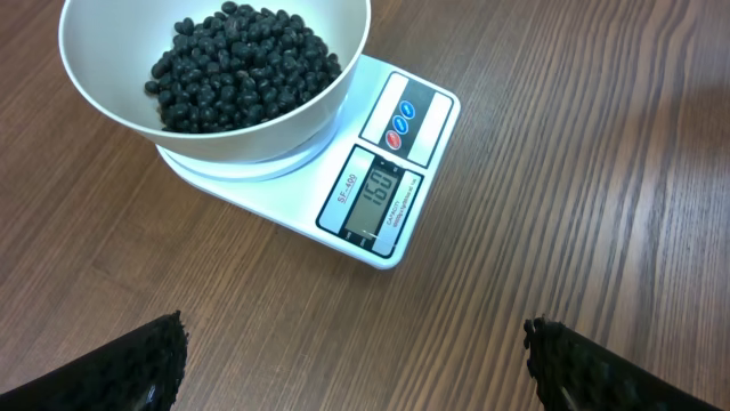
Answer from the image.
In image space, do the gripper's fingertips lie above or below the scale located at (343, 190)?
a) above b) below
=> b
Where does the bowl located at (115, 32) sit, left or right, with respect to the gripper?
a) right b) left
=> b
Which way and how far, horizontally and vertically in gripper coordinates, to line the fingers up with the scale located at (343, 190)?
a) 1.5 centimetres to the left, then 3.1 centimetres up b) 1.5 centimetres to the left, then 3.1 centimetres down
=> b
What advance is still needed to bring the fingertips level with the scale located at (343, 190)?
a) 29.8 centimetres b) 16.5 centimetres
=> b
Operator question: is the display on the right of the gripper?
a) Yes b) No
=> a
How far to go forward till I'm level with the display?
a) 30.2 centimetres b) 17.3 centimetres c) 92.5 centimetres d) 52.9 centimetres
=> b
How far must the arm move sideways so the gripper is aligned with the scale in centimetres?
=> 1.5 centimetres to the left
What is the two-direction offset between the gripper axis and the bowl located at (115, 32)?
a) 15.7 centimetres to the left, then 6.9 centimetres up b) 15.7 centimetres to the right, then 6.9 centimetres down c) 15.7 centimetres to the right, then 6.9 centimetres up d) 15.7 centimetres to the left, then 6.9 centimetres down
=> a
